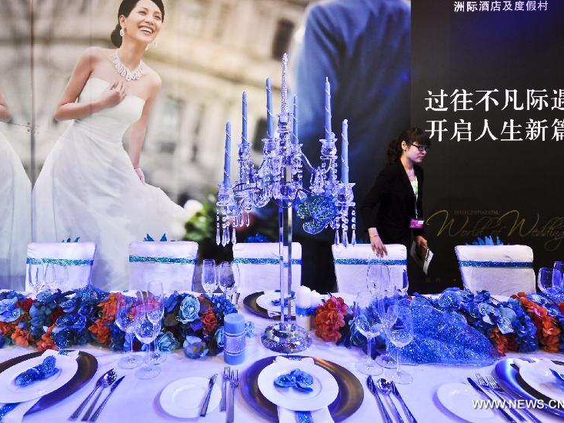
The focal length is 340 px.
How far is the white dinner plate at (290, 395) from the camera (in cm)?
84.6
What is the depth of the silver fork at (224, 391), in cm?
87.0
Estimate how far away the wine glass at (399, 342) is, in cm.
94.2
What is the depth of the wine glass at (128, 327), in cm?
99.6
